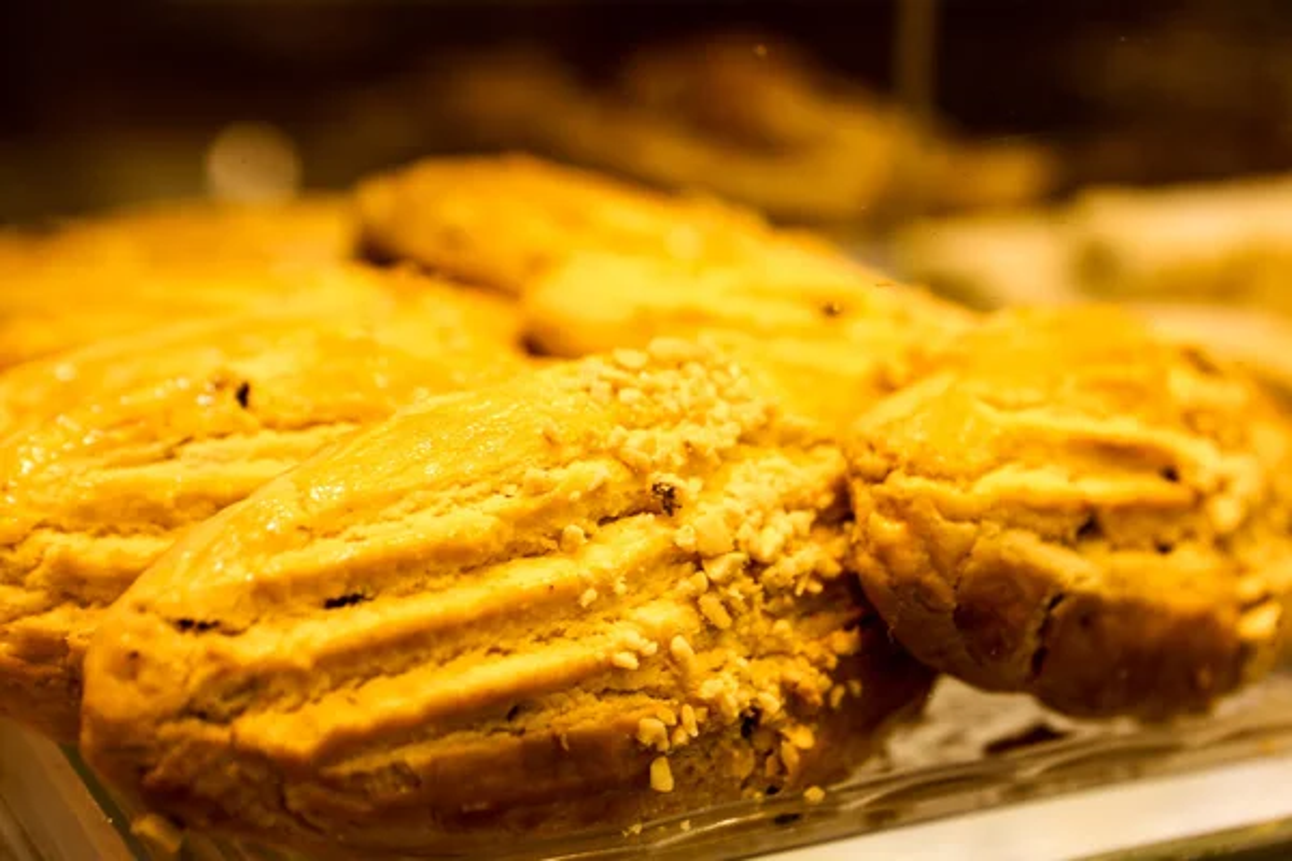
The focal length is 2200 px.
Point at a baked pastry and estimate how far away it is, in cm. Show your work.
Position in the image: (509, 620)
Opposite edges: (89, 704), (845, 549)
Size in the image = √((845 - 89)² + (704 - 549)²) = 772 px
True size ≈ 8.5 cm
Depth = focal length × true size / size in the image = 2200 × 8.5 / 772 = 24.2 cm
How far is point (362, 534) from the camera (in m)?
0.238
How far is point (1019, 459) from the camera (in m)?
0.264
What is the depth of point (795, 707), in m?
0.257
